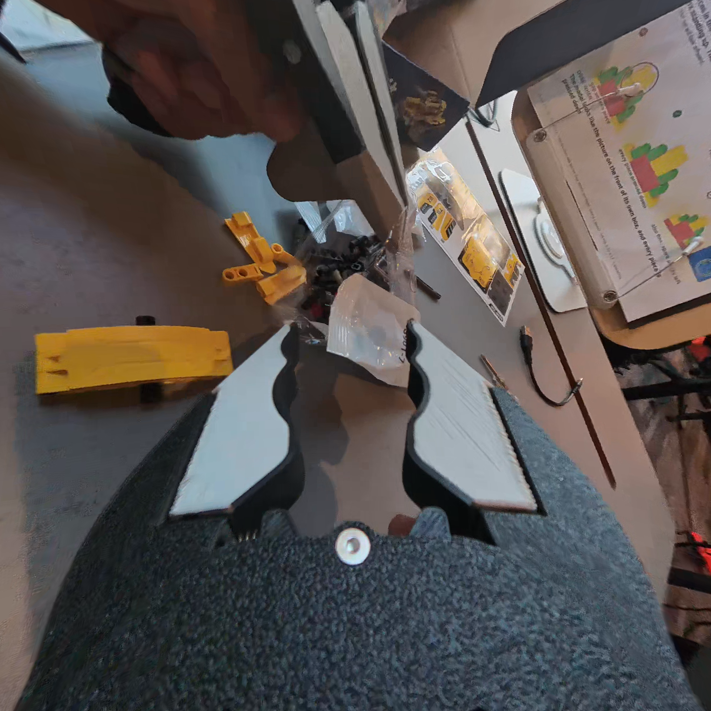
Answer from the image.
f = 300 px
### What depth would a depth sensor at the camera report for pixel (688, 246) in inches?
11.8 inches

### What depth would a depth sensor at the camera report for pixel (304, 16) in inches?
3.4 inches

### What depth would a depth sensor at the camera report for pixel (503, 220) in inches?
15.7 inches

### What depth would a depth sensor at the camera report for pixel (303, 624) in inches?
1.7 inches

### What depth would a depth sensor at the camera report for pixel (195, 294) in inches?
6.3 inches

